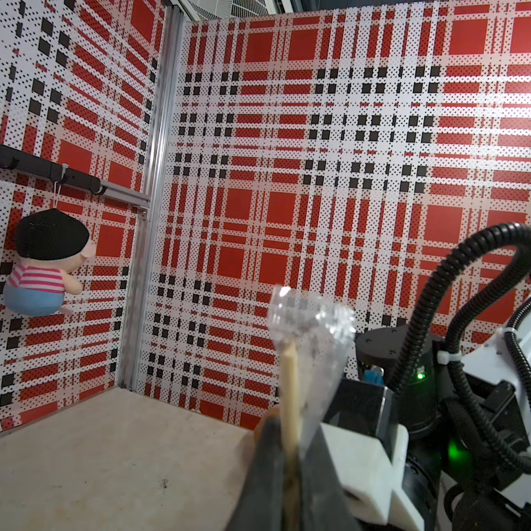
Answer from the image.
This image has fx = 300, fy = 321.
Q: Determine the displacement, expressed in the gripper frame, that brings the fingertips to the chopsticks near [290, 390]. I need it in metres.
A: 0.000 right, 0.032 up, 0.013 back
